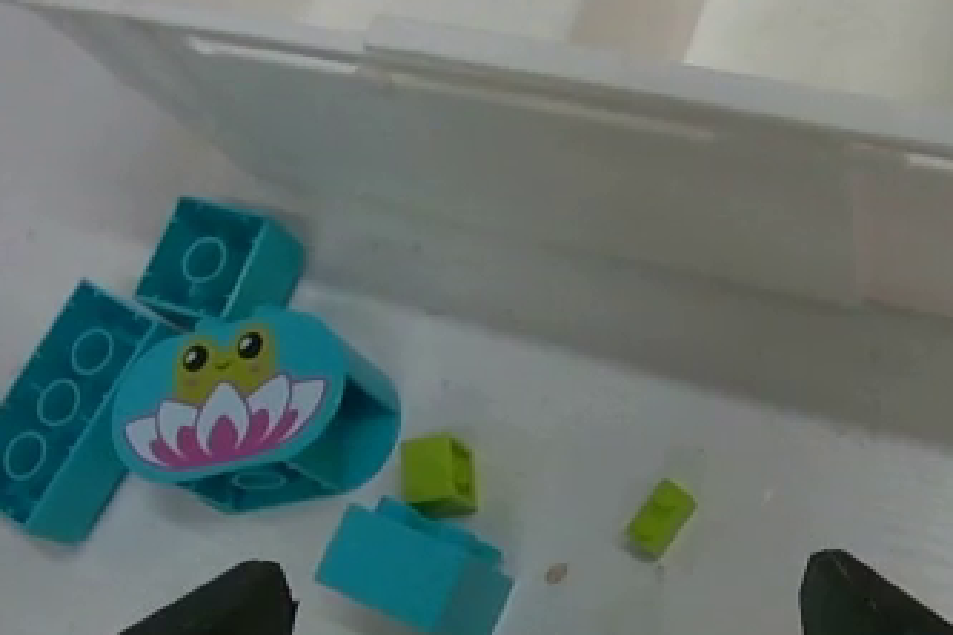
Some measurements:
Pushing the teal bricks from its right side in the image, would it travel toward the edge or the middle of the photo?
The edge.
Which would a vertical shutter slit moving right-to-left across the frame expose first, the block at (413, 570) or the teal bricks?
The block.
